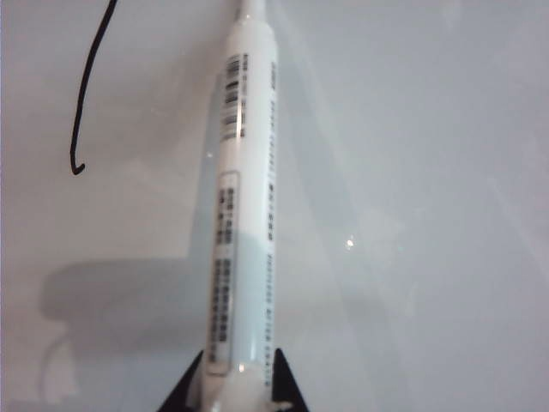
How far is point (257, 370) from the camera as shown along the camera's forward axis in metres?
0.079

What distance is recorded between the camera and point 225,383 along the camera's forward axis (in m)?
0.077

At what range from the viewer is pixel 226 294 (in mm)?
82

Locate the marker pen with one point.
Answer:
[245,215]

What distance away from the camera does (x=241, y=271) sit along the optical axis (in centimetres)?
8.3

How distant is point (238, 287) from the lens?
0.082m

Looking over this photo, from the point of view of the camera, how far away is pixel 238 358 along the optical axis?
77mm
